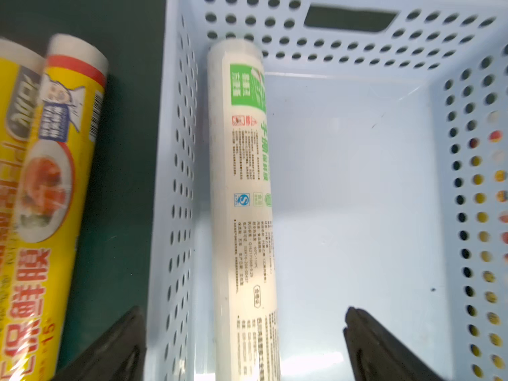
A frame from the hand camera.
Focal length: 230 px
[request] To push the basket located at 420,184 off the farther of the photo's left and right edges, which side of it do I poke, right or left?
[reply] right
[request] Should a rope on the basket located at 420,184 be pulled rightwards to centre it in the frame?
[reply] no
